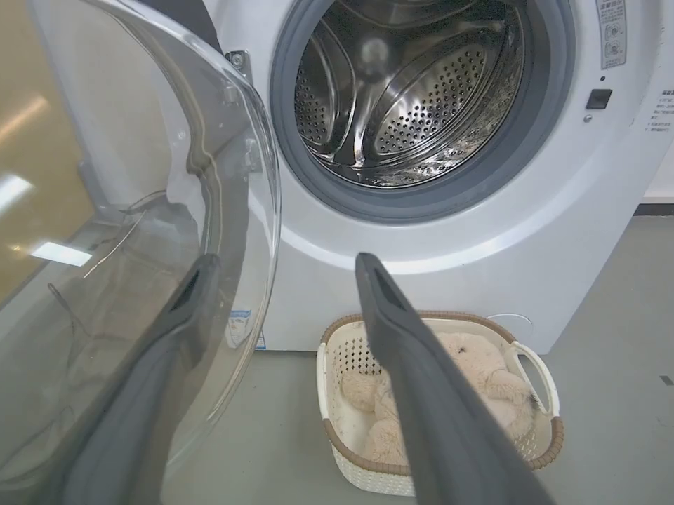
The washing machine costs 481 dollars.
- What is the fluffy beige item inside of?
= A white basket with brown trim
- What's the distance from my viewpoint to the point located at (479, 358)? In centimeters, please.
= 51.6
- The point at (306, 395) — depth? In centimeters, please.
= 62.9
- How far into the scene is the point at (580, 294), counting from the camera? In centimeters, please.
= 57.5
- distance camera the point at (306, 213)
In centimeters, please.
= 49.3
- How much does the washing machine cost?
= The washing machine costs 481 dollars.
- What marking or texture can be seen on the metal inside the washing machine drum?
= Rows of small round holes
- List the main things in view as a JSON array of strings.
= ["washing machine", "open transparent door", "metal drum", "basket", "fluffy beige item", "gripper fingers", "grey floor"]
